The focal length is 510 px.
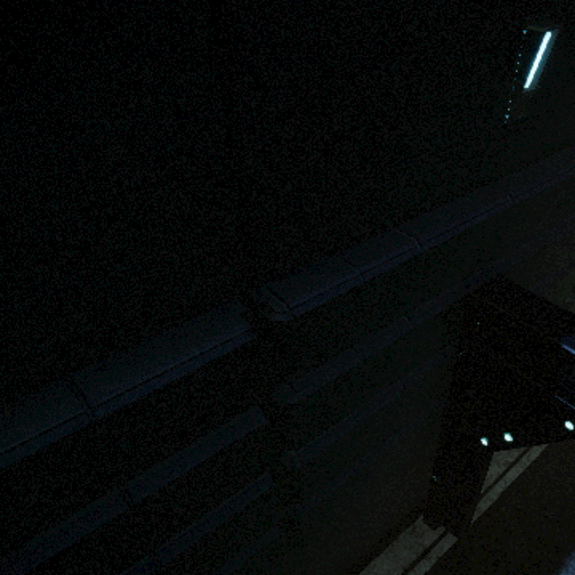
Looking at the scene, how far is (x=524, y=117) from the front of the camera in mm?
5053

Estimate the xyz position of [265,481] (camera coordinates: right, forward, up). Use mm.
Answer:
(-173, 4905, -1867)

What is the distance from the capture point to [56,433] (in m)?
3.21

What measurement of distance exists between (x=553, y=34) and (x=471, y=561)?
25.0ft

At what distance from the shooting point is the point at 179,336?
3754 mm

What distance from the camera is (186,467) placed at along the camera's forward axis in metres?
4.05

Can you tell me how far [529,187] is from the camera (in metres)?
5.50

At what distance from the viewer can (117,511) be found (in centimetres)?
380

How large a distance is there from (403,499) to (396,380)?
357 centimetres

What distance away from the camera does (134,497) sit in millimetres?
3868

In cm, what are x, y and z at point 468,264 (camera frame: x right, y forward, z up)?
(198, 531, 25)

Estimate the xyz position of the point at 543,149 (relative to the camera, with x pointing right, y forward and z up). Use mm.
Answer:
(2988, 5605, 1600)

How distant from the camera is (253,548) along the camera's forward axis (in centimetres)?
532

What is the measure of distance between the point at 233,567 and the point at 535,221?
5.13 metres

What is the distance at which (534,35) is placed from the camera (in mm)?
4346
